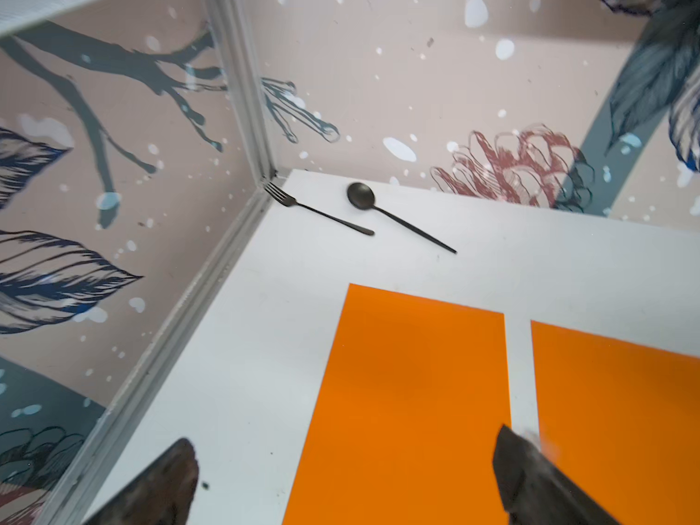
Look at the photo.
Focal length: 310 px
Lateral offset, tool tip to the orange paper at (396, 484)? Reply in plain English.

Roughly 49 mm to the right.

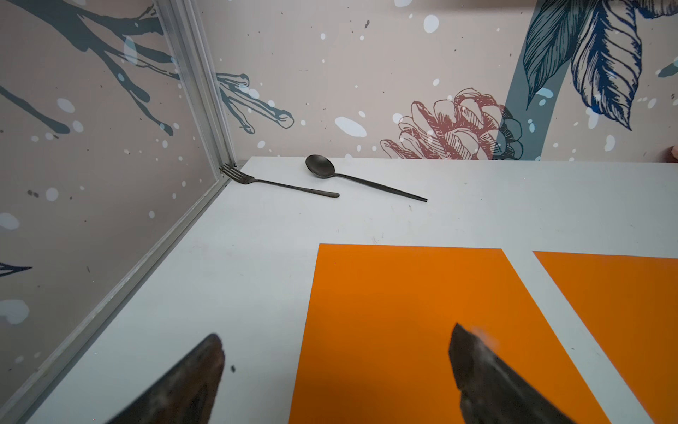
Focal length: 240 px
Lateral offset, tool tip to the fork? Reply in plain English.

Roughly 169 mm to the left.

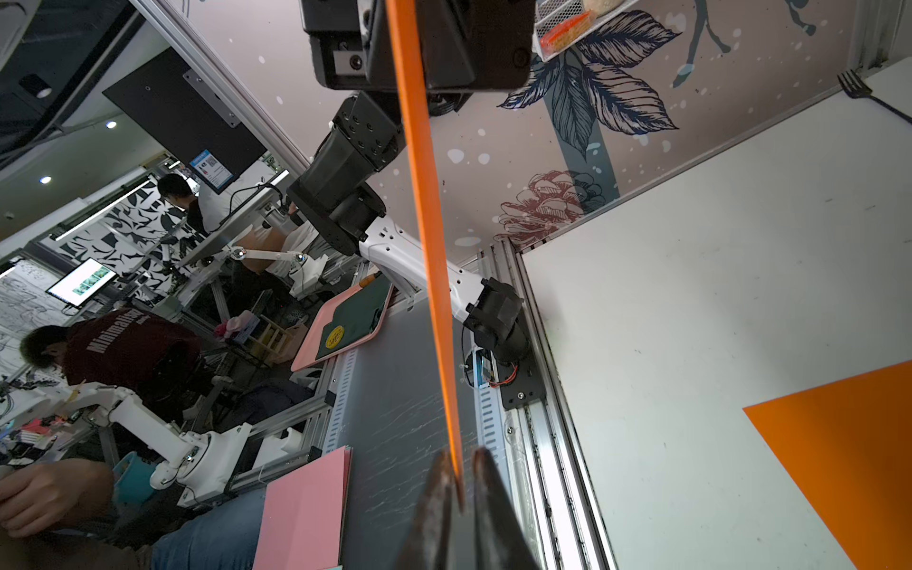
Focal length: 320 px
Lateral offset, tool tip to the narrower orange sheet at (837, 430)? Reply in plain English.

Roughly 374 mm to the right.

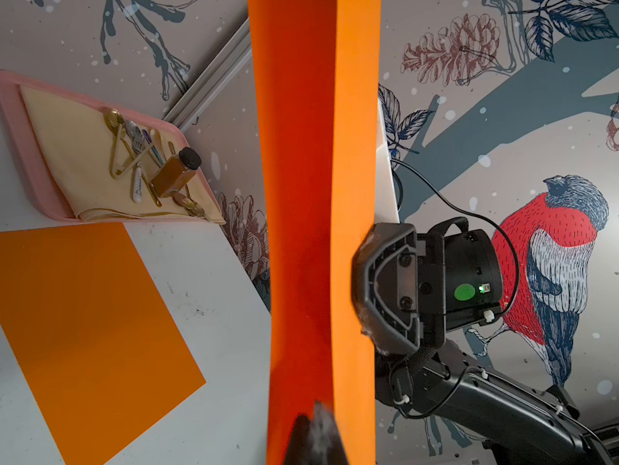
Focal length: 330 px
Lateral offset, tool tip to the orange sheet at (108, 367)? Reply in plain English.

Roughly 265 mm to the left.

